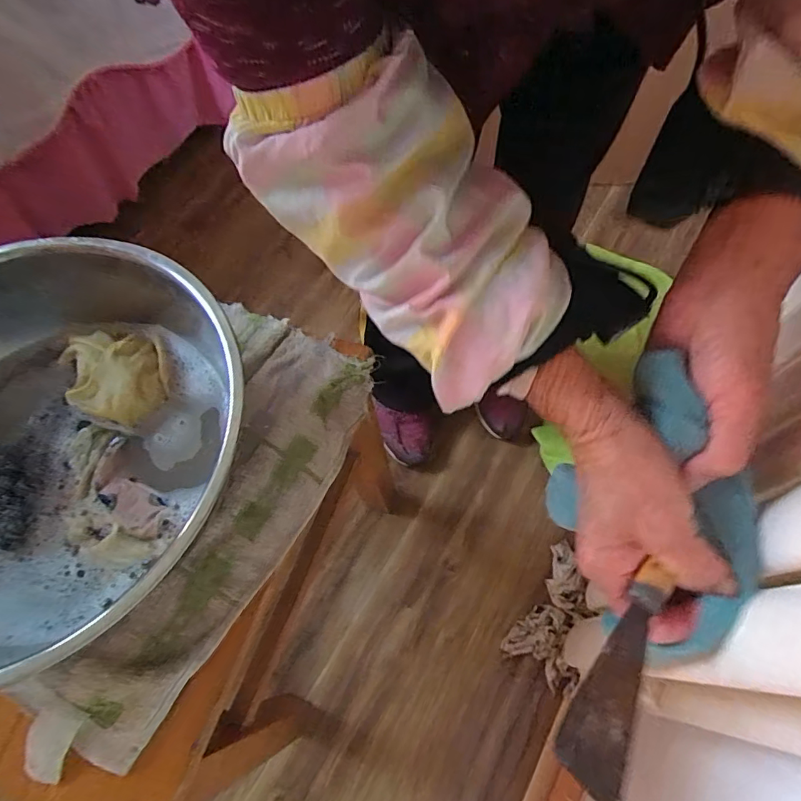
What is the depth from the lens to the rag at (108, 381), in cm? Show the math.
Edges: (65, 392), (169, 392)
Actual size parallel to the image plane: about 8.3 cm
Size in the image = 169 - 65 = 104 px
Focal length: about 500 px
Distance = focal length * actual size / size in the image = 500 * 8.3 / 104 = 39.9 cm
